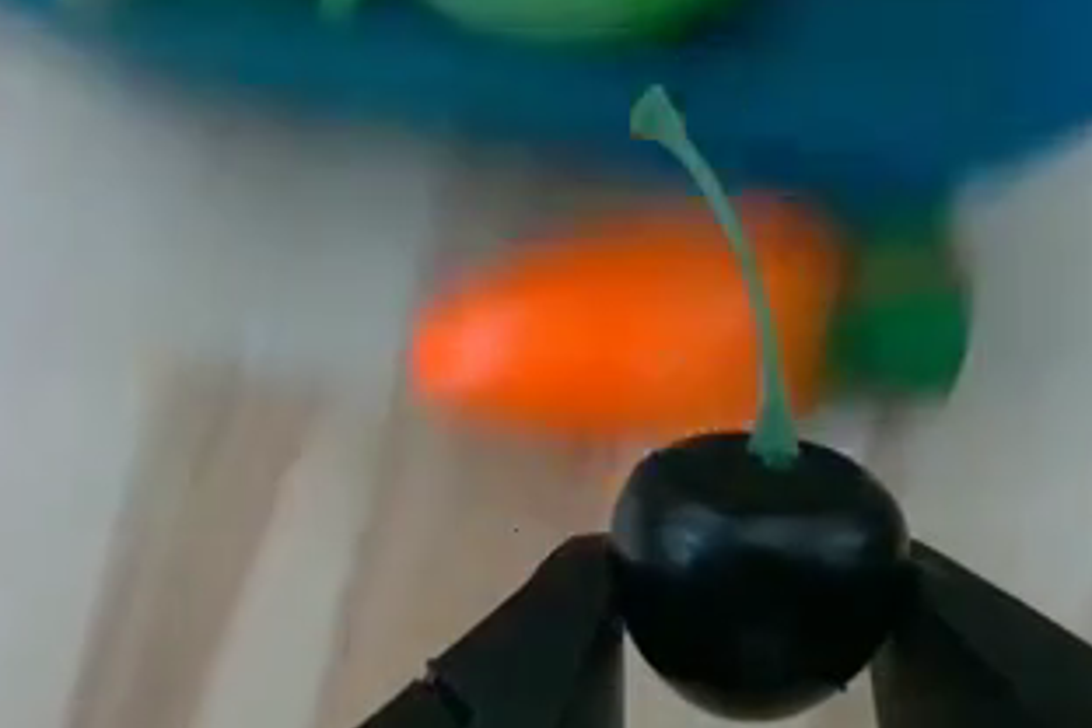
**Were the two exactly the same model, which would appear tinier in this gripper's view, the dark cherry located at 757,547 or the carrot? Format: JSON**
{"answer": "the carrot"}

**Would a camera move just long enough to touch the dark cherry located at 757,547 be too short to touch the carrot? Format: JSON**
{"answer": "yes"}

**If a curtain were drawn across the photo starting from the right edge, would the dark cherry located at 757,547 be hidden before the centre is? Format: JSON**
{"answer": "yes"}

